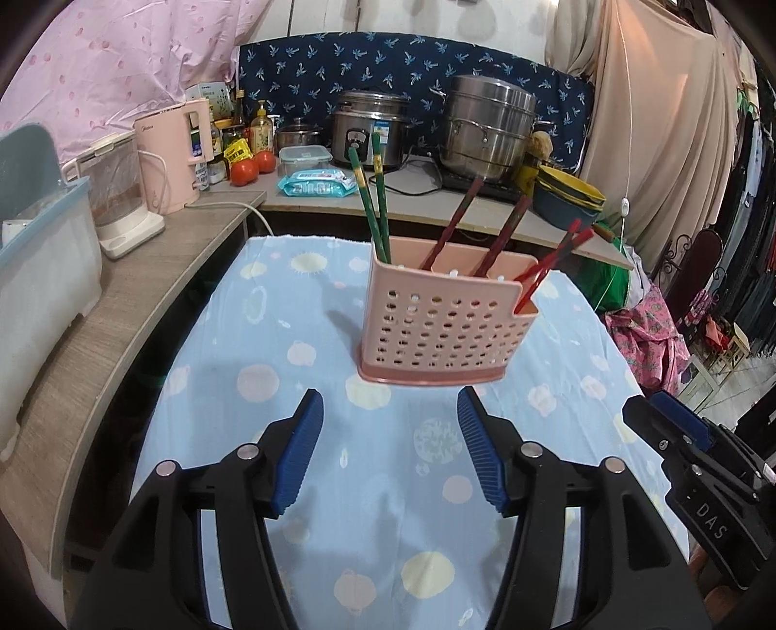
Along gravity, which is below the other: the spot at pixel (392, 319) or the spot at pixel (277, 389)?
spot at pixel (277, 389)
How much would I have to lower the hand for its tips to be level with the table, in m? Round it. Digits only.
0.17
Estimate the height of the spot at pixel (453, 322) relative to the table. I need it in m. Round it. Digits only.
0.09
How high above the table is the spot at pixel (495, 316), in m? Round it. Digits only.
0.10
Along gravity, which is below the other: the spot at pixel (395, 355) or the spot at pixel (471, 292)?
spot at pixel (395, 355)
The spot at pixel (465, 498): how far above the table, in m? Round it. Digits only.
0.00
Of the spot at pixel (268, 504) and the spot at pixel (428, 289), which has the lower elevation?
spot at pixel (428, 289)
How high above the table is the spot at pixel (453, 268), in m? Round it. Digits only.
0.11
